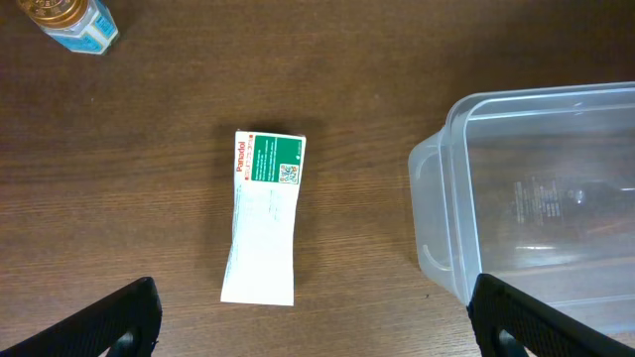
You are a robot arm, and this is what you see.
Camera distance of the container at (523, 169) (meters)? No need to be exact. Depth: 0.28 m.
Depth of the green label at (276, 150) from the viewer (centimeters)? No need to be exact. Roughly 23 cm.
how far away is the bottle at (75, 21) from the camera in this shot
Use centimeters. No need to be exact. The depth is 22 cm.
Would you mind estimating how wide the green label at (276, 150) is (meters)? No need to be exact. Around 0.03 m across.
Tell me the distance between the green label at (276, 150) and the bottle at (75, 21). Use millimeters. Approximately 160 mm.
